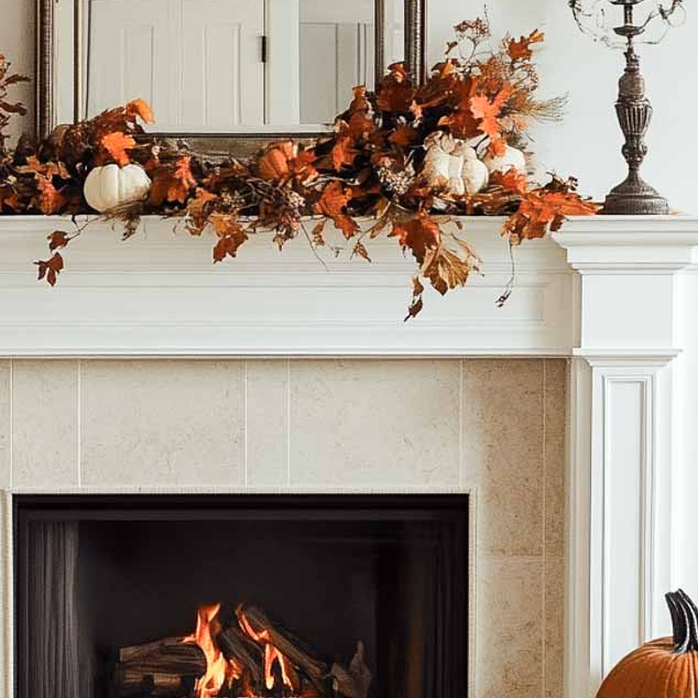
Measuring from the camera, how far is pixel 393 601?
11.2 ft

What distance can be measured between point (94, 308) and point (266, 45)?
69 centimetres

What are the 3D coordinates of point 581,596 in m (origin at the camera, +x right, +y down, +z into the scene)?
(0.49, 0.53, 3.19)

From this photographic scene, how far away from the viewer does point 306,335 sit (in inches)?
125

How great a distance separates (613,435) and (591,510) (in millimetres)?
166

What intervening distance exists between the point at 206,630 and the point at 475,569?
2.10 ft

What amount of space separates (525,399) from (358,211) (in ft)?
1.94

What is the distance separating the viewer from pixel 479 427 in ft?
10.7

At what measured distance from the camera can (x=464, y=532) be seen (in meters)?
3.30

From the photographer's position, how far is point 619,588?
3.19 m

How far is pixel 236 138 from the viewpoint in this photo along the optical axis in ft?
10.6

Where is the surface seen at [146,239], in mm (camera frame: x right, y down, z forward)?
(-425, -231, 3100)

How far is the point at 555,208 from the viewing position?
2973 mm

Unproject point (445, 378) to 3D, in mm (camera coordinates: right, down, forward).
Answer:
(209, 64, 3259)

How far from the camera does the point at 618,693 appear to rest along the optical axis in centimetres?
296

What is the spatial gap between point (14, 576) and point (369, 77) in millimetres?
1350

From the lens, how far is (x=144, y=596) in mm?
3393

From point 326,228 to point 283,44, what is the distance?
435mm
